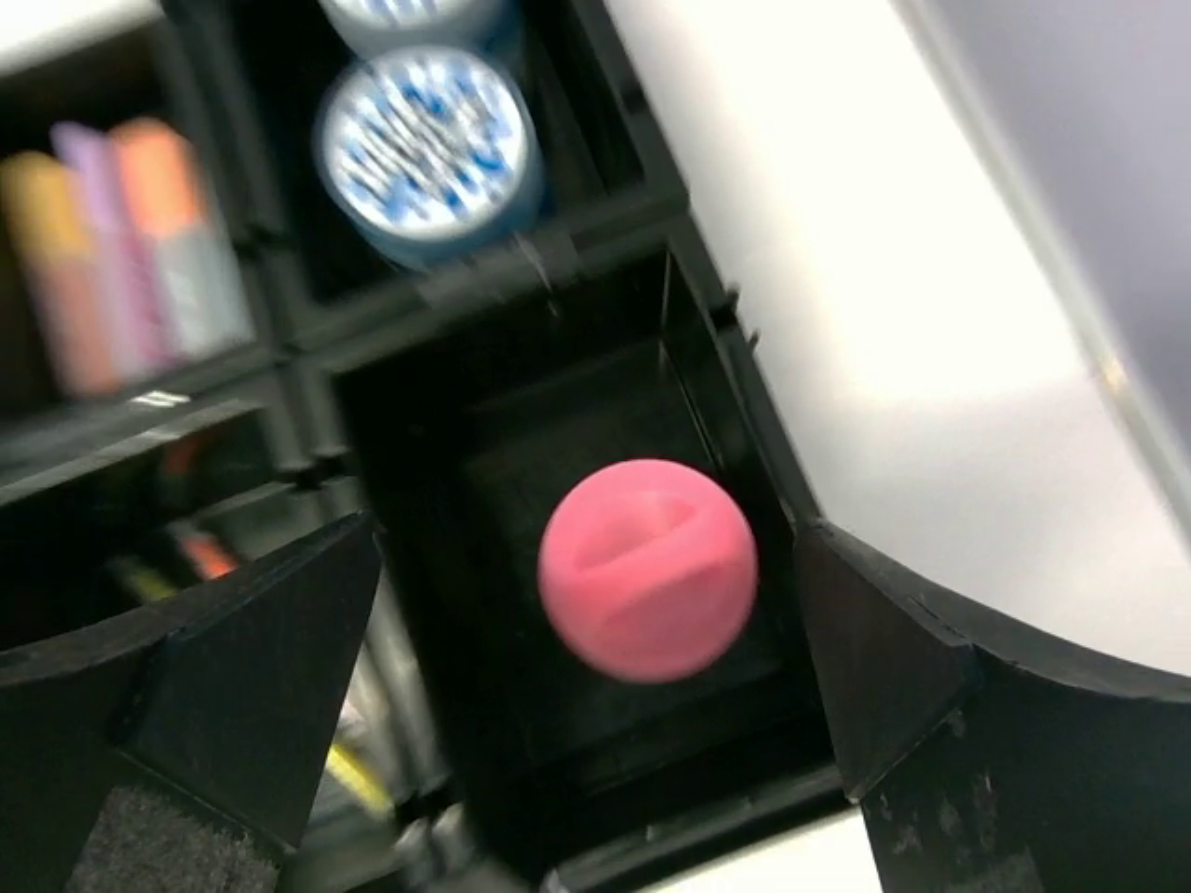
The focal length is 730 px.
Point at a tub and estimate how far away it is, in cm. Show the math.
Pixel: (425, 134)
Edge pixels: (328, 191), (528, 110)
Span in pixels = sqrt((528 - 328)^2 + (191 - 110)^2) = 216 px
Physical span ≈ 6.6 cm
Distance from the camera = focal length * physical span / span in pixels = 730 * 6.6 / 216 = 22.3 cm
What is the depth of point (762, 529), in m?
0.22
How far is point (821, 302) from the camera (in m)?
0.28
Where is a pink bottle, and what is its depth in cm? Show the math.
Pixel: (648, 568)
Edge pixels: (648, 458), (648, 683)
Span in pixels = 683 - 458 = 225 px
Physical span ≈ 4.3 cm
Distance from the camera = focal length * physical span / span in pixels = 730 * 4.3 / 225 = 14.0 cm
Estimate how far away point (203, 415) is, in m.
0.20
